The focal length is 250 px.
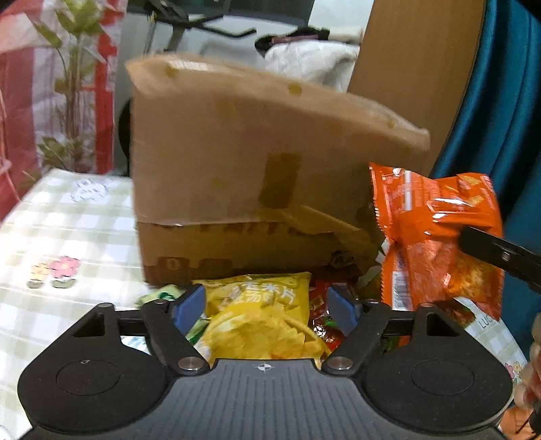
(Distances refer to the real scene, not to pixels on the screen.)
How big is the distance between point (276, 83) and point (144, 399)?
168 mm

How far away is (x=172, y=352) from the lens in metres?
0.06

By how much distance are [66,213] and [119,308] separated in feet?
0.66

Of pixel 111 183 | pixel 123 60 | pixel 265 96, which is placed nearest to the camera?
pixel 265 96

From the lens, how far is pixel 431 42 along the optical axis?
42.9 centimetres

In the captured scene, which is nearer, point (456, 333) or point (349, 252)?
point (456, 333)

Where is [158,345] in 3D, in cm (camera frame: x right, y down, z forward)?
(-3.2, 3.6, 6.4)

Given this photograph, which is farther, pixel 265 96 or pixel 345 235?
pixel 345 235

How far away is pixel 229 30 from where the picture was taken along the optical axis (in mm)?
939

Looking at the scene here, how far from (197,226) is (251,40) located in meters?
1.15

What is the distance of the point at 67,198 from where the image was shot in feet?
1.03

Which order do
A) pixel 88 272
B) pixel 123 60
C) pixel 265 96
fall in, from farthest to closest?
pixel 123 60 > pixel 88 272 > pixel 265 96

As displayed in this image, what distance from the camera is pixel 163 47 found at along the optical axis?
100.3 centimetres

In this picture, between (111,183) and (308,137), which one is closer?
(308,137)

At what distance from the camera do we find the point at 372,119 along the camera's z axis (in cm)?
17.2

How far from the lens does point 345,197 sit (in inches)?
8.31

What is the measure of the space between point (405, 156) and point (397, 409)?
22.2cm

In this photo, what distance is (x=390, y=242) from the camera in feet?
0.51

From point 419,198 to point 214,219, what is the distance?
154 millimetres

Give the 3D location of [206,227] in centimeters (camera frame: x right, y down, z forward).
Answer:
(-5.0, 0.1, 20.3)

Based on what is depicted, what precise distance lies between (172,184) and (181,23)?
2.828 feet

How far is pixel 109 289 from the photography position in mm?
224

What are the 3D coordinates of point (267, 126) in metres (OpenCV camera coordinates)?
(0.001, -0.067, 0.159)
